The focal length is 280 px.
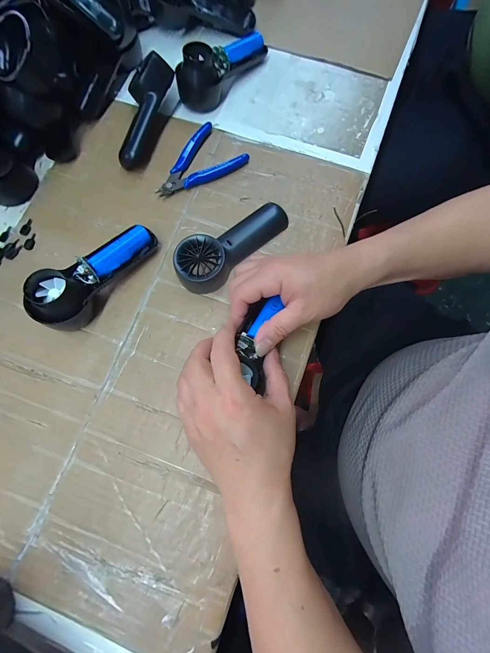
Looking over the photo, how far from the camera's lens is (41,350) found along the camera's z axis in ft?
1.017

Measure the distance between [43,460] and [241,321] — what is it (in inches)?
9.70

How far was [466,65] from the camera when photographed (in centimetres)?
50.2

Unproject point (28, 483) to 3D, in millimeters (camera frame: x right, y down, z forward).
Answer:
(-215, 156, 278)

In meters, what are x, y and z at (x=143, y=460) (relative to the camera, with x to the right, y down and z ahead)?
(-0.103, 0.135, 0.282)

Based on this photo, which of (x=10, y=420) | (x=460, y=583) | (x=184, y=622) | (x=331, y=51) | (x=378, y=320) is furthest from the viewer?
(x=331, y=51)

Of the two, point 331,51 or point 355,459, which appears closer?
point 355,459

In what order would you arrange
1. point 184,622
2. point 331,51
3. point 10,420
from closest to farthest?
1. point 184,622
2. point 10,420
3. point 331,51

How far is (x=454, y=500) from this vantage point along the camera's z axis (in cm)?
21.9

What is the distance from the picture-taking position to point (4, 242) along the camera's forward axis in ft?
1.136

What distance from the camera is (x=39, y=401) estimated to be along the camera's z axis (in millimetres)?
299

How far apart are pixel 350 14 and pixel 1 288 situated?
979 mm

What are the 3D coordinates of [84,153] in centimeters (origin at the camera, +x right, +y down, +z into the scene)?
(-21.6, -23.3, 37.6)

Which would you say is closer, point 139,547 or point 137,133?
point 139,547

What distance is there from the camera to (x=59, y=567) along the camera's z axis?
0.260 m

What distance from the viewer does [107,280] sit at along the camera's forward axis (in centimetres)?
30.5

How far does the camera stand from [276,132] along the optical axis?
382mm

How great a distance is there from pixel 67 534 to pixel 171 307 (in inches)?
9.52

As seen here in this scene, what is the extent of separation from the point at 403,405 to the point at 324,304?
0.131m

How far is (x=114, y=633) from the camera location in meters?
0.248

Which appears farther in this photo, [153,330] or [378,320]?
[378,320]

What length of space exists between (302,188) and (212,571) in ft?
1.402

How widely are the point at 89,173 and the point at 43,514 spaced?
1.296 feet
